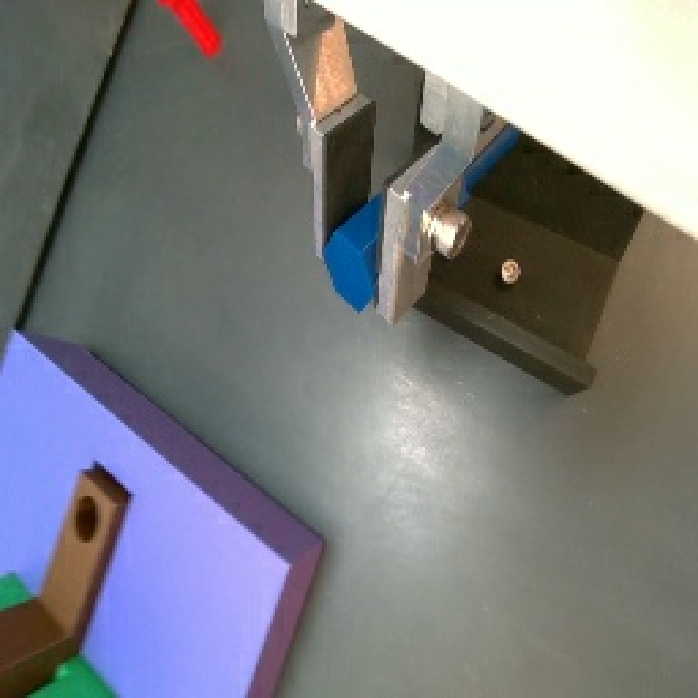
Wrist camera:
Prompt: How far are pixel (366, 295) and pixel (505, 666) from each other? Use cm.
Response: 17.3 centimeters

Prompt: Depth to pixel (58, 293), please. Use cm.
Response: 35.2 centimeters

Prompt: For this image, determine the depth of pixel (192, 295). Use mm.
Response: 308 millimeters

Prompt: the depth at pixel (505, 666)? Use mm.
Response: 221 millimeters

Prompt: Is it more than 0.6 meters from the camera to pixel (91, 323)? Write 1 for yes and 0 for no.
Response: 0

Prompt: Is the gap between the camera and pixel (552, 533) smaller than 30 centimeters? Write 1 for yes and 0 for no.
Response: 1

